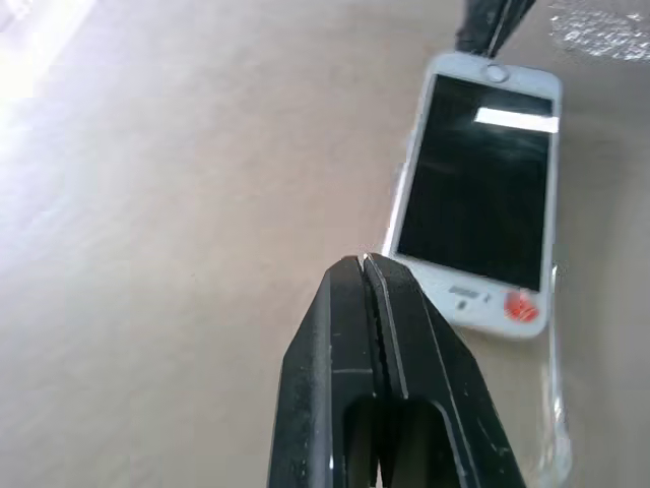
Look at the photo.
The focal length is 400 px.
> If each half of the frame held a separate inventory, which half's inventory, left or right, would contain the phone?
Right.
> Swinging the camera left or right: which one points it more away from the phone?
Left.
